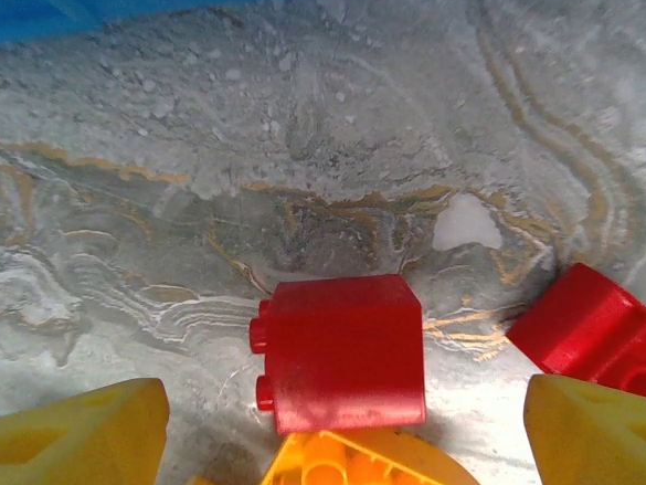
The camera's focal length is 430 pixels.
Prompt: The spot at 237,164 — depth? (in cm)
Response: Roughly 13.0 centimetres from the viewpoint.

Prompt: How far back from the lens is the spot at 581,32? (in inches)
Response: Approximately 4.8 inches.

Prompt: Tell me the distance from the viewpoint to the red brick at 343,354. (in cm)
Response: 10.5 centimetres, roughly.

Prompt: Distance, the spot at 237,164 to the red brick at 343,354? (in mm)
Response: I'd say 64 millimetres.

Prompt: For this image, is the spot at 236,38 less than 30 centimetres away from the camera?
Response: Yes

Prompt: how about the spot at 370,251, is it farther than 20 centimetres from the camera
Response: No

